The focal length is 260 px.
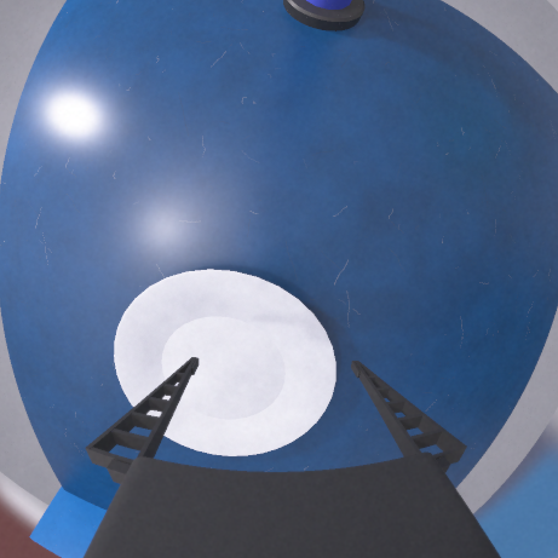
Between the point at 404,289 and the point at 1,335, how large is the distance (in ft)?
8.210

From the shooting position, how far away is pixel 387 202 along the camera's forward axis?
23.2 cm

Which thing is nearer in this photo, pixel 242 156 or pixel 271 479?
pixel 271 479

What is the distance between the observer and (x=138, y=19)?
16.3cm

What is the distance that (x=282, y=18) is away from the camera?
0.179m

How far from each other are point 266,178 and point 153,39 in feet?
0.697

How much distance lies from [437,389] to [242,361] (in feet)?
0.858

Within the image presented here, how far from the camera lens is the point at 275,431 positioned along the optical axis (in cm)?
26.7

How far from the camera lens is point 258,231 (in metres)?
0.231

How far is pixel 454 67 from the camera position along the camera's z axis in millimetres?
197

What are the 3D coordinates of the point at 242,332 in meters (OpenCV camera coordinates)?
(-0.034, 0.051, 0.247)

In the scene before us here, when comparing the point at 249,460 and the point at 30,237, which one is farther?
the point at 249,460

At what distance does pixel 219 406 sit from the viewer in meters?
0.267

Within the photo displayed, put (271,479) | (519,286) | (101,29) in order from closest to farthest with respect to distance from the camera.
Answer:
1. (271,479)
2. (101,29)
3. (519,286)

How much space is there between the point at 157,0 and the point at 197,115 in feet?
0.629

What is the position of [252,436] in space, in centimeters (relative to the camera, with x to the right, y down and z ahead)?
(-2.9, 18.4, 26.9)

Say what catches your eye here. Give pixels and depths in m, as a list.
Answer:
- plate (240, 356): 0.253 m

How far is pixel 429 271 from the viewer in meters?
0.251
